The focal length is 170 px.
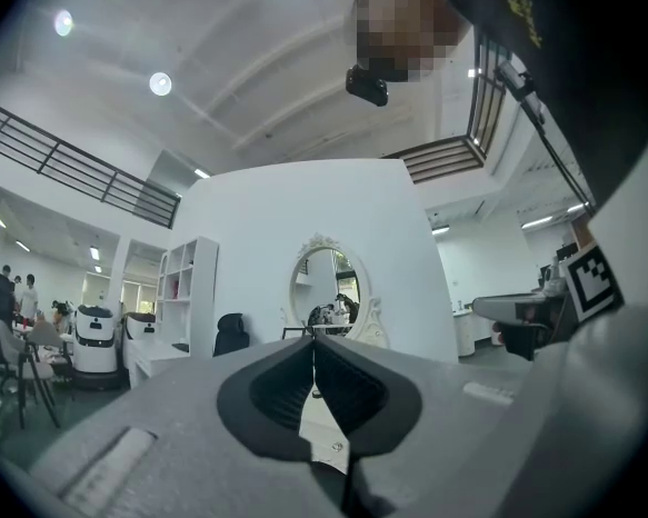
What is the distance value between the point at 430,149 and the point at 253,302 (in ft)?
12.462

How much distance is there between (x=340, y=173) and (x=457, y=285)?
3.259 metres

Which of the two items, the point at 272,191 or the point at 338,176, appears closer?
the point at 338,176

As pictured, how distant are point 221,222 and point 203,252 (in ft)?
1.516

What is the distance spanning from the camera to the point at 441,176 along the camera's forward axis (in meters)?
2.395

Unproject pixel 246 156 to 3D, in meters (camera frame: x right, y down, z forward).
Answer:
(-2.608, -3.484, 4.782)

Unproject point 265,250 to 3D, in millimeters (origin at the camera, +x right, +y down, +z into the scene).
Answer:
(-480, -67, 1317)

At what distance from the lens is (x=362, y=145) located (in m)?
4.488

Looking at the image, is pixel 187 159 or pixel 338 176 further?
pixel 187 159

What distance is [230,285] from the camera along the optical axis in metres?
1.417

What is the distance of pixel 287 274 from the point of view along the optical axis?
1.137 meters

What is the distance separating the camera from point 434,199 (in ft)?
7.972

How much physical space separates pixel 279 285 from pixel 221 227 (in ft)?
3.871

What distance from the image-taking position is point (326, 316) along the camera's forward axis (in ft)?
3.280

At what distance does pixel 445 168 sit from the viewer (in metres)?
2.388

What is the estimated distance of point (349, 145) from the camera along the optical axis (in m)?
4.608
